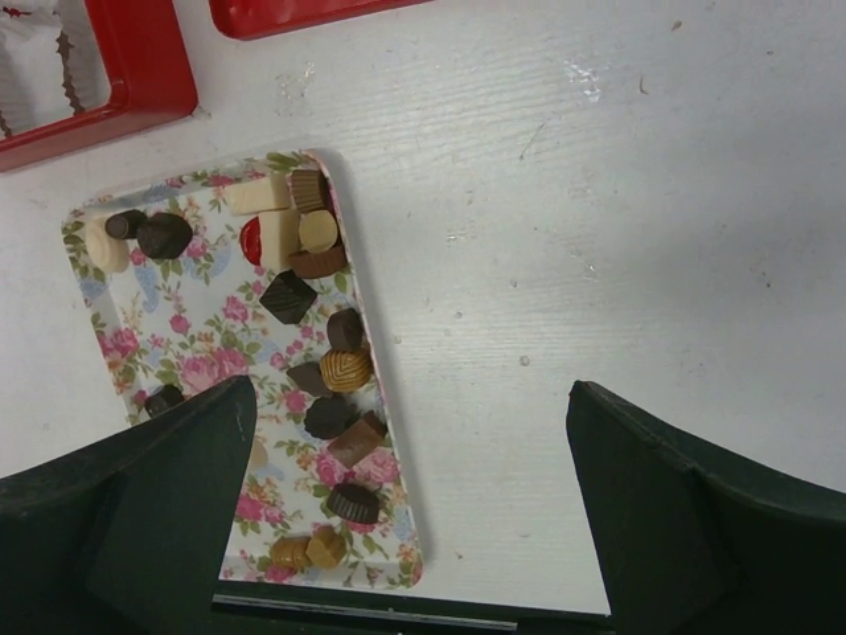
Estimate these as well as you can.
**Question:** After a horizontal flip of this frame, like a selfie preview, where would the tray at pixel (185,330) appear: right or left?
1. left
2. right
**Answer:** 2.

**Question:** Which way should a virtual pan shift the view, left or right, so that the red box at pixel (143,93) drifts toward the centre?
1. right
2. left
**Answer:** 2.

